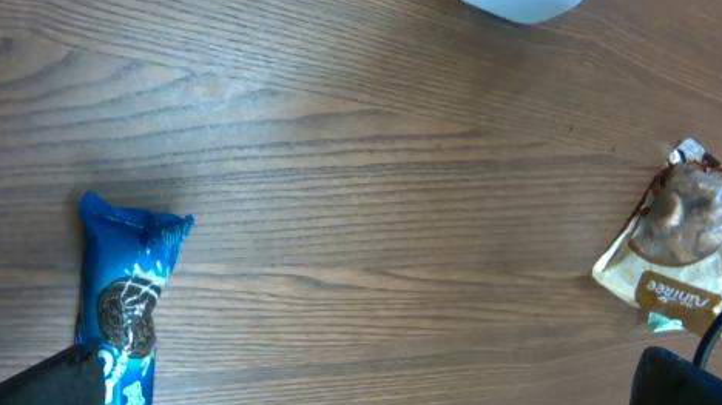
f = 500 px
Input: How far forward, along the gripper's axis, is the blue Oreo pack at x=136, y=236 from the tips of the jaws, in millimeters?
Output: 165 millimeters
Input: Should the jaws be shifted right to match up with the blue Oreo pack at x=136, y=236? Return a boolean.
Output: False
